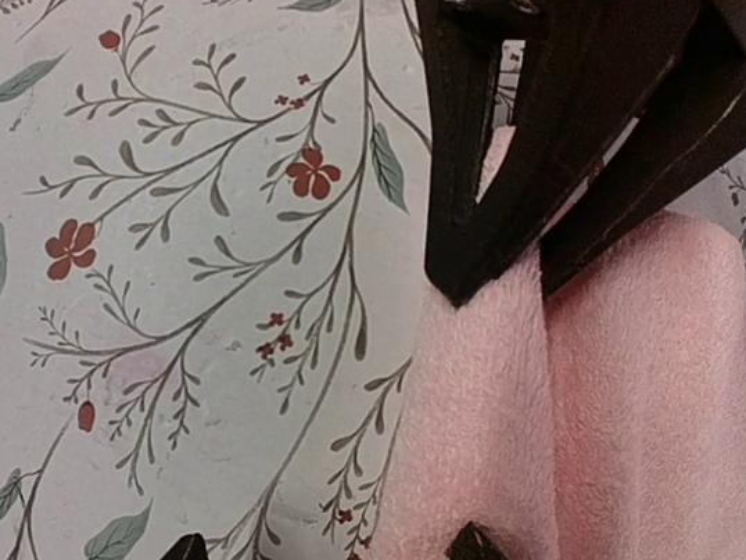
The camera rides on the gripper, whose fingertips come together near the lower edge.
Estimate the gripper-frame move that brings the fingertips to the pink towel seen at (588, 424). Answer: right by 6.9 centimeters; up by 1.4 centimeters; forward by 2.5 centimeters
